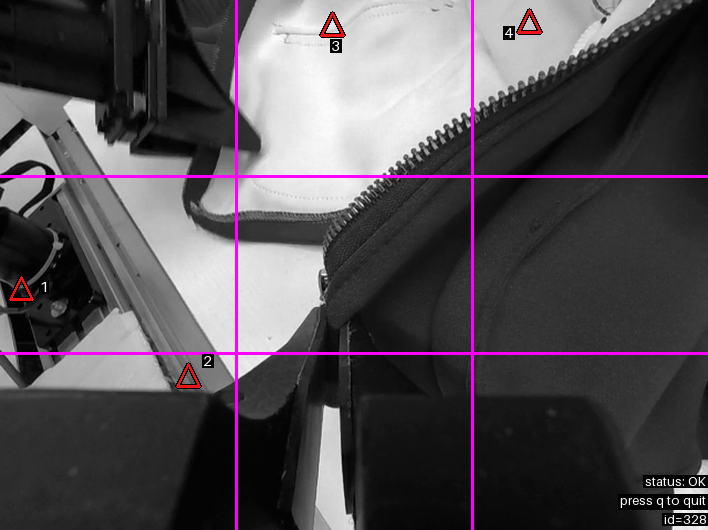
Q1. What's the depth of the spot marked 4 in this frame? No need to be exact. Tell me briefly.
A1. Looks like 32 centimetres.

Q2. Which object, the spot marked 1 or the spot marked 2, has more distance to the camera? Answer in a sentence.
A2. The spot marked 1 is further.

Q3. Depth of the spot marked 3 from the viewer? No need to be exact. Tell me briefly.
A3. Estimated at 38 centimetres.

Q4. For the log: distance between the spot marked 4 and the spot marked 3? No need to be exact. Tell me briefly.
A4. Roughly 17 centimetres.

